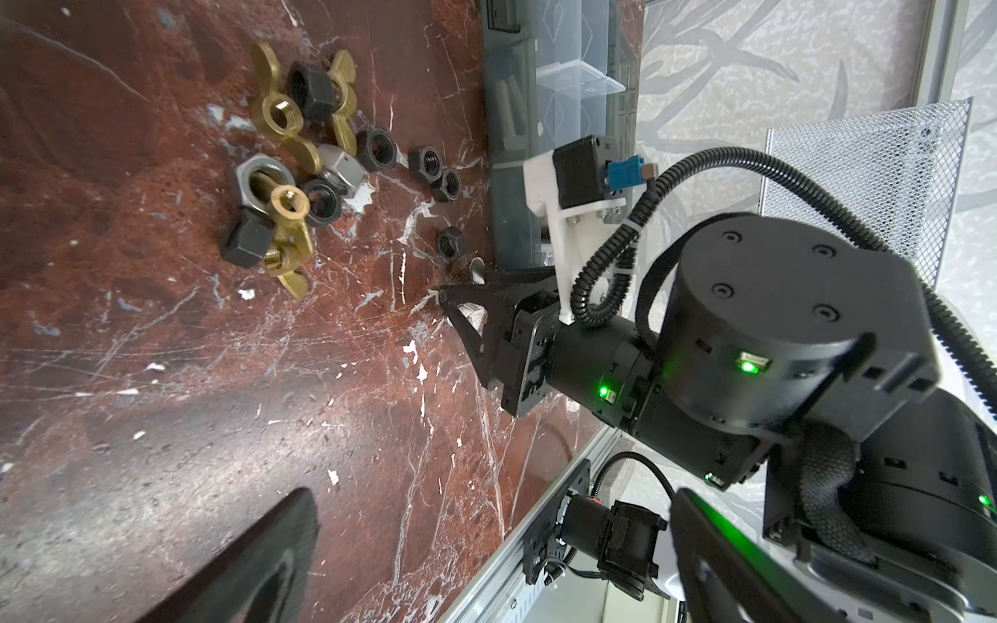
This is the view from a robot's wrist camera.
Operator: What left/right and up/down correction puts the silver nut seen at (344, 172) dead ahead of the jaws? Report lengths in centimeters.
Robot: left 7 / up 7
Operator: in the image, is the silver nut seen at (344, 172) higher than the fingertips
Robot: yes
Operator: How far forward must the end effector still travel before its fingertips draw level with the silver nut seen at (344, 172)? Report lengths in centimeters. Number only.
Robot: 12
